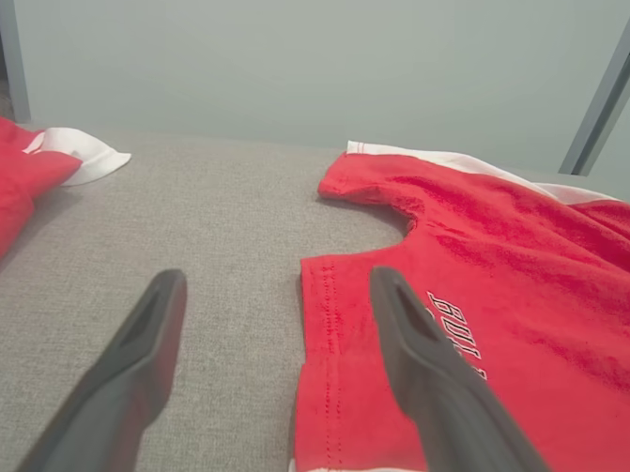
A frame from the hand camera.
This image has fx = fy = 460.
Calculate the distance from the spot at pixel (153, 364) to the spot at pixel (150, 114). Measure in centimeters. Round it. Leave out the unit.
78
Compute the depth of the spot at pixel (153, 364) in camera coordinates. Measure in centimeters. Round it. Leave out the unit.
8
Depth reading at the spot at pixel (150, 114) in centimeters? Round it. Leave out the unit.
78
